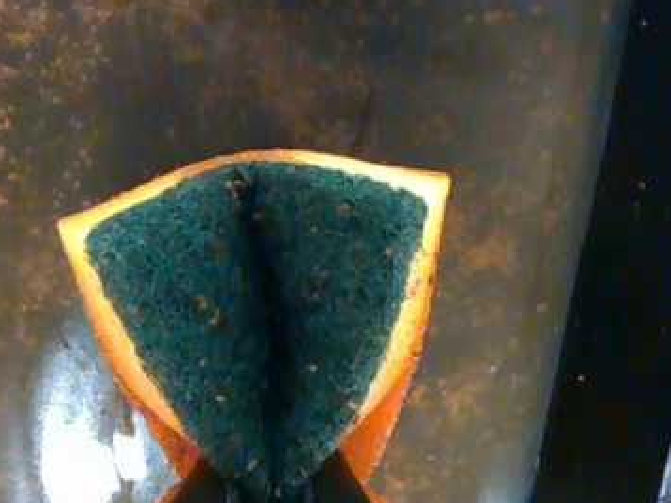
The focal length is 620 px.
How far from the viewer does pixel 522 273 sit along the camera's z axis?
0.525 ft

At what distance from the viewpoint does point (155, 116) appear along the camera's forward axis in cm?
14.1

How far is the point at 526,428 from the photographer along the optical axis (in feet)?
0.54

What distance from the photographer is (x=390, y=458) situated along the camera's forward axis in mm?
159

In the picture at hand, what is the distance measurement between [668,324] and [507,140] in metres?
0.06

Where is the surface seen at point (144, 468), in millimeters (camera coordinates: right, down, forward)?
(-48, 54, 148)

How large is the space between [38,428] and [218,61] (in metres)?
0.10

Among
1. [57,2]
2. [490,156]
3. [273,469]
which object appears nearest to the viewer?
[273,469]

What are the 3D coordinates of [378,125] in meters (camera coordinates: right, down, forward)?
(0.010, -0.030, 0.150)

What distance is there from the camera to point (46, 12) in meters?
0.13

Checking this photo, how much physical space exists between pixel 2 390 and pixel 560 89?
15.5 centimetres

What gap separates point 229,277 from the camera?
8.4 cm

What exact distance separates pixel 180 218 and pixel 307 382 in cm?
2.9

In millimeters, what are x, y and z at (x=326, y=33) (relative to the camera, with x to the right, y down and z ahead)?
(-3, -52, 146)

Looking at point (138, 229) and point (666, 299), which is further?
point (666, 299)

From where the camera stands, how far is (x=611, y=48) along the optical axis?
0.16m

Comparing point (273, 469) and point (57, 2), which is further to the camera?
point (57, 2)

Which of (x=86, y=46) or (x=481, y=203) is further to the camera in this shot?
(x=481, y=203)

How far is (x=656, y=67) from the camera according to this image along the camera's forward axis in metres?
0.15

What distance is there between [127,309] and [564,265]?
0.384 ft

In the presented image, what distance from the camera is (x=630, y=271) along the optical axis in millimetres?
146

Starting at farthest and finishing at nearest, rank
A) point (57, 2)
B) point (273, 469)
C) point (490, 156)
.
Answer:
1. point (490, 156)
2. point (57, 2)
3. point (273, 469)
